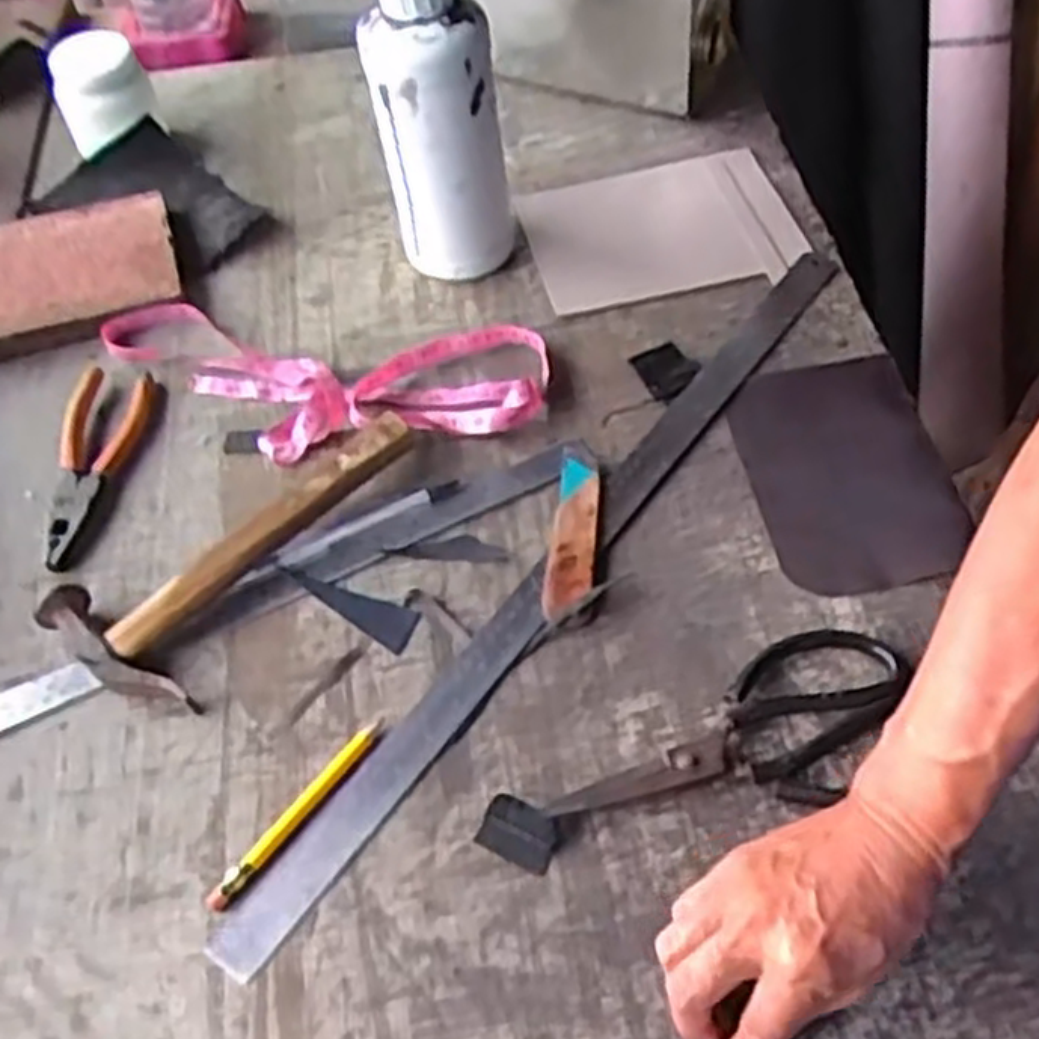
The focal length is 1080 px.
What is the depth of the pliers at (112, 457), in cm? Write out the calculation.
Edge pixels: (148, 372), (48, 571)
True span parallel to the image plane ≈ 14.8 cm
Span in pixels = sqrt((148 - 48)^2 + (571 - 372)^2) = 223 px
Depth = focal length * true span / span in pixels = 1080 * 14.8 / 223 = 71.7 cm
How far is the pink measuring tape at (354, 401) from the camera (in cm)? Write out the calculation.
Edge pixels: (101, 340), (552, 372)
True span parallel to the image plane ≈ 31.4 cm
Span in pixels = sqrt((552 - 101)^2 + (372 - 340)^2) = 452 px
Depth = focal length * true span / span in pixels = 1080 * 31.4 / 452 = 75.0 cm
